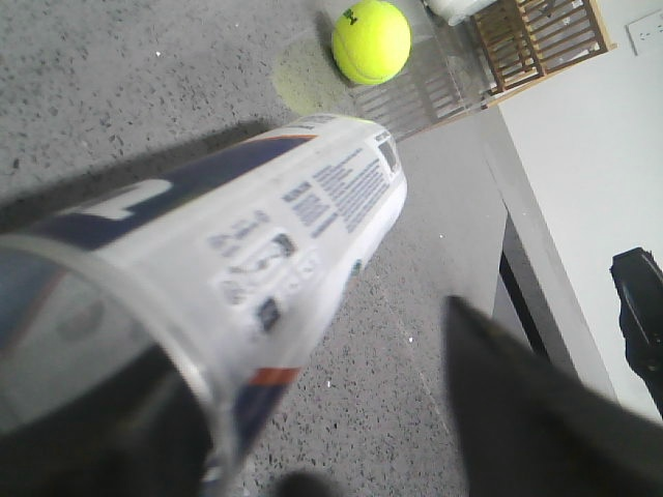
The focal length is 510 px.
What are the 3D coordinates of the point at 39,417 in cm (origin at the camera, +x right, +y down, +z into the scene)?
(-4.2, 2.7, 7.3)

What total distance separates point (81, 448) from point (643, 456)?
0.070 m

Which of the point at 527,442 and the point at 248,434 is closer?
the point at 527,442

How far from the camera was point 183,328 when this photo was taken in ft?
0.328

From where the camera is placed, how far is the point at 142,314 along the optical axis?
9.7 cm

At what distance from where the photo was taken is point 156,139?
219 millimetres

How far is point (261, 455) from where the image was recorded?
21.2 centimetres

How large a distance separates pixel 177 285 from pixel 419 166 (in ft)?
1.604

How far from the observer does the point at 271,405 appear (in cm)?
12.3

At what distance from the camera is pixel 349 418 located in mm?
278

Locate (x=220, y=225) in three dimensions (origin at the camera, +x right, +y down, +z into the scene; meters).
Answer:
(-0.028, 0.000, 0.126)

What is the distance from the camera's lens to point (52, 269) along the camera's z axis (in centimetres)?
10.9

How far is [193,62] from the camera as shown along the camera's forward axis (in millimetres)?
260

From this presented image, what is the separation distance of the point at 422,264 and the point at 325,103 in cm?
17.5

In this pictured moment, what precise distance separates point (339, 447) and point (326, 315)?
0.138 metres

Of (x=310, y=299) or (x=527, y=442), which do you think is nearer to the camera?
(x=527, y=442)

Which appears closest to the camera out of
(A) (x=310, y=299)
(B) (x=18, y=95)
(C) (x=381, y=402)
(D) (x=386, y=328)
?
(A) (x=310, y=299)

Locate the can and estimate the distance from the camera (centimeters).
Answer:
[260, 238], 13.3 centimeters
